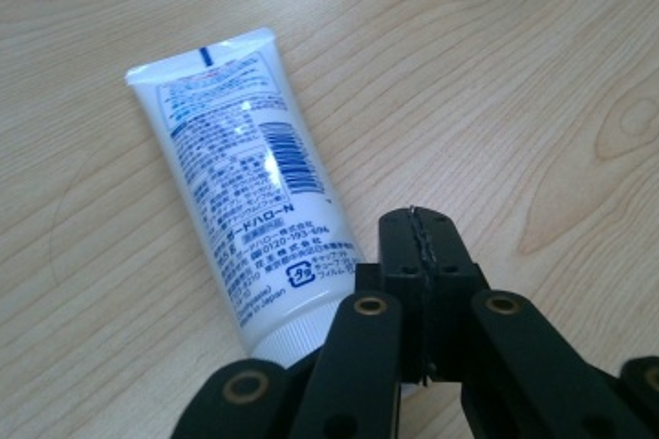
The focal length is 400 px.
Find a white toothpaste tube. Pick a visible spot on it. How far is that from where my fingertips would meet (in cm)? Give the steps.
Where the fingertips would meet: at (403, 246), depth ≈ 11.4 cm
White toothpaste tube: at (215, 92), depth ≈ 13.6 cm
Forward = object depth − fingertip depth = 13.6 − 11.4 = 2.2 cm
Right of the fingertips ≈ -6.3 cm
Down from the fingertips ≈ -5.1 cm
Distance = √(forward² + right² + down²) = √(2.2² + (-6.3)² + (-5.1)²) = 8.4 cm
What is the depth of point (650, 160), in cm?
16.1
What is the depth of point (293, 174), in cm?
11.9
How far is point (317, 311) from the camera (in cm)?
8.5
